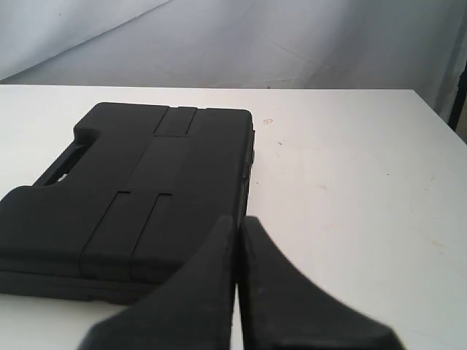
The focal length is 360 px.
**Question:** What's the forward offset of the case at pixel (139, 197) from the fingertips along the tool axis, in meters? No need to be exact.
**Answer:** 0.20 meters

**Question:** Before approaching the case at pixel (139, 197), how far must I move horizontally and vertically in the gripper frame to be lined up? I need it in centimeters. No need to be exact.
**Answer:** 8 centimeters to the left; 7 centimeters down

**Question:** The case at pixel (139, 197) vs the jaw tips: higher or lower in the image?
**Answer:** higher

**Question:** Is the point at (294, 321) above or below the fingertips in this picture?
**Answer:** below

